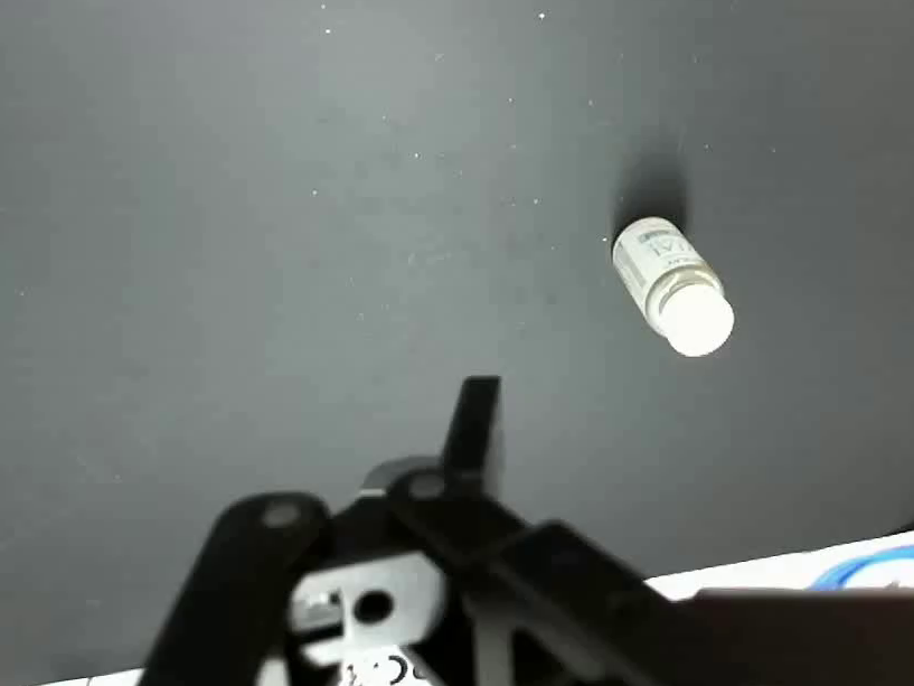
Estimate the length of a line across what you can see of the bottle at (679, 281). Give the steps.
True size ≈ 4.8 cm
Opposite edges: (642, 313), (704, 261)
Apparent size = √((704 - 642)² + (313 - 261)²) = 81 px
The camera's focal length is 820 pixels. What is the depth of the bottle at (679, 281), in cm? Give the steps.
Distance from the camera = focal length · true size / apparent size = 820 · 4.8 / 81 = 48.6 cm
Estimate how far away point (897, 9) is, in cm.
52.7
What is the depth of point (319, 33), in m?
0.456
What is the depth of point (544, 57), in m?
0.490
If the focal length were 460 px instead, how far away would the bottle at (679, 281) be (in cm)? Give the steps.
Distance from the camera = focal length · true size / apparent size = 460 · 4.8 / 81 = 27.3 cm
